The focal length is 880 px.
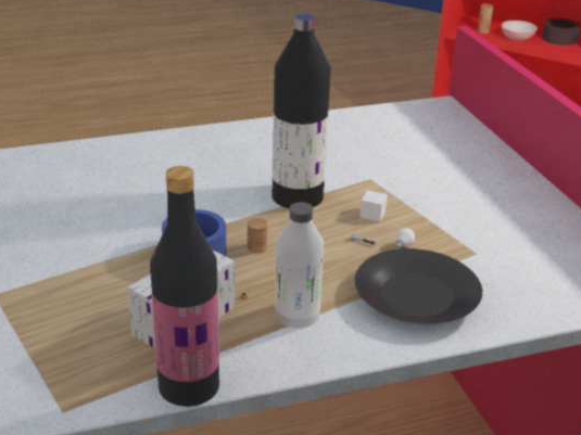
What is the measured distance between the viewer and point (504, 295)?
49.93 inches

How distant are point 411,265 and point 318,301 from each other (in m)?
0.190

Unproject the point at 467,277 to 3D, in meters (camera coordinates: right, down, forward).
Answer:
(0.254, 0.086, 1.273)

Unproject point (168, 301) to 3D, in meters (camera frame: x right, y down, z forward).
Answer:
(-0.135, 0.093, 0.977)

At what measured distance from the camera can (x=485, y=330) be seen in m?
1.200

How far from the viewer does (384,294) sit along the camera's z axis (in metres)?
1.255

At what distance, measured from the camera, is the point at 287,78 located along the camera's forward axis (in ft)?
4.385

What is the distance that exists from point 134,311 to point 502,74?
880 mm

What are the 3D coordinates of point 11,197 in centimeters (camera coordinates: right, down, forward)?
(-46.3, -3.2, 145.9)

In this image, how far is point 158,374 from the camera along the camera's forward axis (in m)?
1.063

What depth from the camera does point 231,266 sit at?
1.182 m

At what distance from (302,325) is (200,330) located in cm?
22.2

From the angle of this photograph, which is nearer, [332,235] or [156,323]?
[156,323]

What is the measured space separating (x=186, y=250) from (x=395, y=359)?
346 millimetres

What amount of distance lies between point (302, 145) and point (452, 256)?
288 mm

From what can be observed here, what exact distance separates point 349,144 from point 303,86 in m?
0.338

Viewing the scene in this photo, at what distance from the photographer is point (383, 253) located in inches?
51.63

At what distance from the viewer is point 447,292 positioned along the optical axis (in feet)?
4.145

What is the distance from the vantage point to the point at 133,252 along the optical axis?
1333 mm
